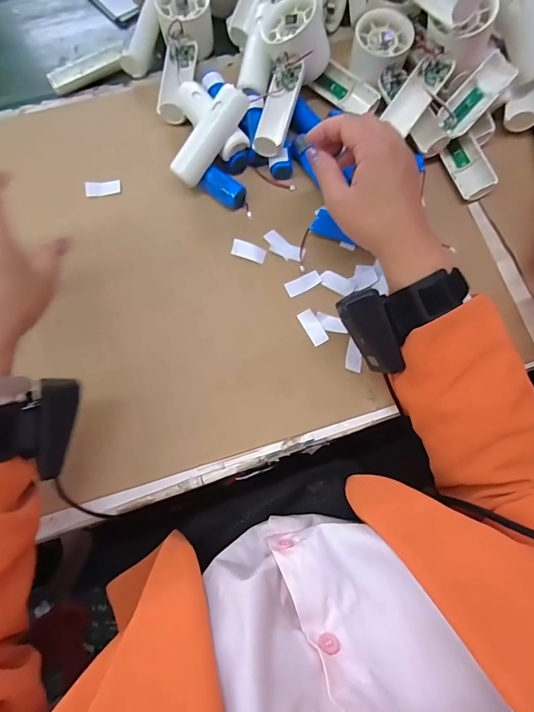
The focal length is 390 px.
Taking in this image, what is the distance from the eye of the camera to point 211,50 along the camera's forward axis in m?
0.446

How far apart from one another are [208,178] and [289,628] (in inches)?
15.06

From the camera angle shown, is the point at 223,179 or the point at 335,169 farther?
the point at 223,179

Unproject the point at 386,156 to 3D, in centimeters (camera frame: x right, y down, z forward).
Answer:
(8.7, -14.7, 28.7)

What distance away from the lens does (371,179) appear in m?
0.292

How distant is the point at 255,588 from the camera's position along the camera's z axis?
0.240m

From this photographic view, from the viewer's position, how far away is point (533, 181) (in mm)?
400

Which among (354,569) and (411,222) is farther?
(411,222)

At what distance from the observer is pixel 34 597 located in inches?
37.30

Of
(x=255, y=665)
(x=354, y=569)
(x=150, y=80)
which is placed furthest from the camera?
(x=150, y=80)

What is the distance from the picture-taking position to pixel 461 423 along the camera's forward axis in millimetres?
302

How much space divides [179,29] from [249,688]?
55.2cm

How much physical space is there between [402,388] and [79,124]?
1.394 feet

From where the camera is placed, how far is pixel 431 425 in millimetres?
320

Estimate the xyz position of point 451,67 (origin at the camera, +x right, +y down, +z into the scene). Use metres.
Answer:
(0.175, -0.274, 0.370)

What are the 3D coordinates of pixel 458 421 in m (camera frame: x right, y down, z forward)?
(0.148, 0.051, 0.303)

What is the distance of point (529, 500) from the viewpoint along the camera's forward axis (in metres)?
0.275

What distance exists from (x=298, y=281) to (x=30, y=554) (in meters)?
0.306

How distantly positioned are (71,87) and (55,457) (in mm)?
416

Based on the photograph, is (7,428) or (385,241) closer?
(7,428)

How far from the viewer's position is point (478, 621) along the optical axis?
0.602 feet

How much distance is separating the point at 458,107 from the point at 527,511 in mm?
376

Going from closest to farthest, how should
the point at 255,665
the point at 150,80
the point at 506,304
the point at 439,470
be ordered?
1. the point at 255,665
2. the point at 439,470
3. the point at 506,304
4. the point at 150,80
